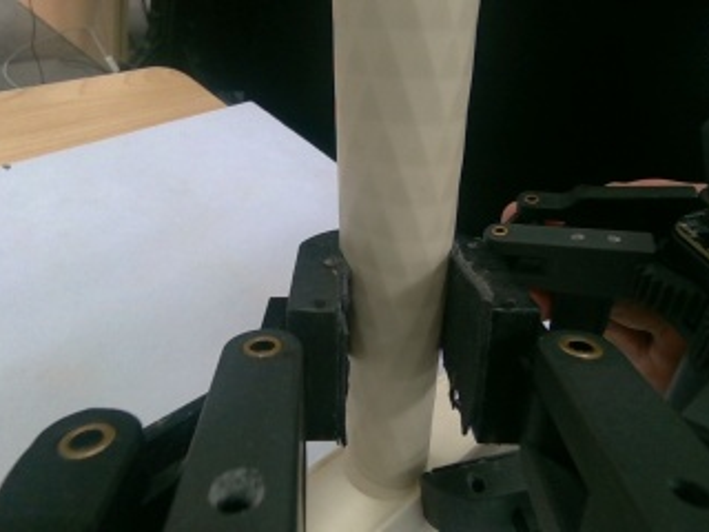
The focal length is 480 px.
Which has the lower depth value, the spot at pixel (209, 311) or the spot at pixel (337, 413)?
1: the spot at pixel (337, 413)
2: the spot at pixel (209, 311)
1

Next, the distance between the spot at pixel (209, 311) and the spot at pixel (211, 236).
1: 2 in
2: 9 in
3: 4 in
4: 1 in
1

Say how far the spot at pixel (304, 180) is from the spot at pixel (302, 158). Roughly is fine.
1 in.

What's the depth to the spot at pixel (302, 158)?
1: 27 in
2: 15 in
2

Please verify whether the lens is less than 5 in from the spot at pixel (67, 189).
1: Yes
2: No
2

